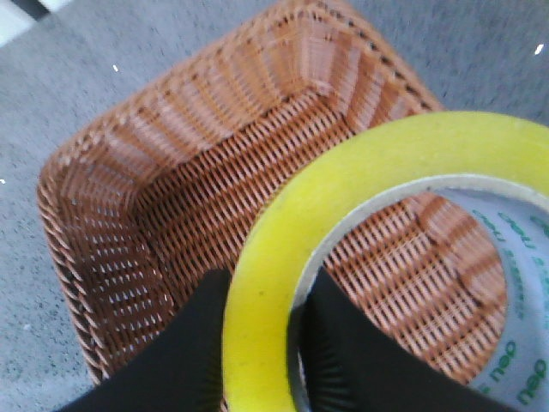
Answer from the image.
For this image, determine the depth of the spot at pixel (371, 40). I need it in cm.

Approximately 26.2 centimetres

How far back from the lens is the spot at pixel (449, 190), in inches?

Approximately 4.2 inches

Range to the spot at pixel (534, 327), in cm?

Approximately 12.2 centimetres

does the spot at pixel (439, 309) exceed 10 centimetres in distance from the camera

Yep

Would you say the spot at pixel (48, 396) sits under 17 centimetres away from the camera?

Nope

